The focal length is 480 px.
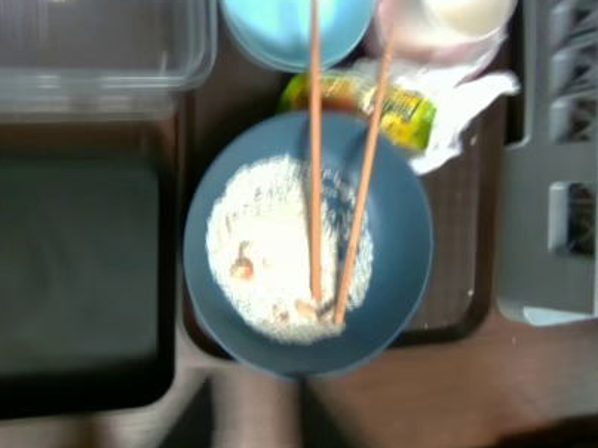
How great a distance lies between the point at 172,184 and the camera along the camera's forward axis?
36.9 centimetres

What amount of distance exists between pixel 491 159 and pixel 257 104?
0.234m

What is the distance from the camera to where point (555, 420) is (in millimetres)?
536

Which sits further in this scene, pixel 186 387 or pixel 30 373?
pixel 186 387

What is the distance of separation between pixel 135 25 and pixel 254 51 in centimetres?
9.4

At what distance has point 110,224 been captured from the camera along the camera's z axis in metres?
0.354

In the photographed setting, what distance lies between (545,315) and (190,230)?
34.0 cm

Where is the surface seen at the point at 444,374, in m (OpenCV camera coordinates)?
(0.138, 0.145, 0.479)

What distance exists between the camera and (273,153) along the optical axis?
388 millimetres

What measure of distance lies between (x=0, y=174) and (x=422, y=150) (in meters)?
0.329

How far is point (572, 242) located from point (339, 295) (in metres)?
0.204

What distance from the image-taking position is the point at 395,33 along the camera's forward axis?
373mm

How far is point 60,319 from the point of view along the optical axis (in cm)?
34.7

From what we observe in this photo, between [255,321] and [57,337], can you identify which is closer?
[57,337]

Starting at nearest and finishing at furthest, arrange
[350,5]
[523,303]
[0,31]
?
1. [0,31]
2. [350,5]
3. [523,303]

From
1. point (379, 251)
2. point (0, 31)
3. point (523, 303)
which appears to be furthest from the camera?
point (523, 303)

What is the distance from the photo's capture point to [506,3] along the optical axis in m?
0.361

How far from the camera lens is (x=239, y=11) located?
358mm

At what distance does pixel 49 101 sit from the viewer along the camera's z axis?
32.8 centimetres

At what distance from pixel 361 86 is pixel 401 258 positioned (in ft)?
0.481

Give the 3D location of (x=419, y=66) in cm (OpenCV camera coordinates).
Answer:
(9.1, -12.2, 38.0)

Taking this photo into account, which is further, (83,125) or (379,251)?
(379,251)

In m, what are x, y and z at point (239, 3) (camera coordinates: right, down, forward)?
(-0.046, -0.166, 0.360)
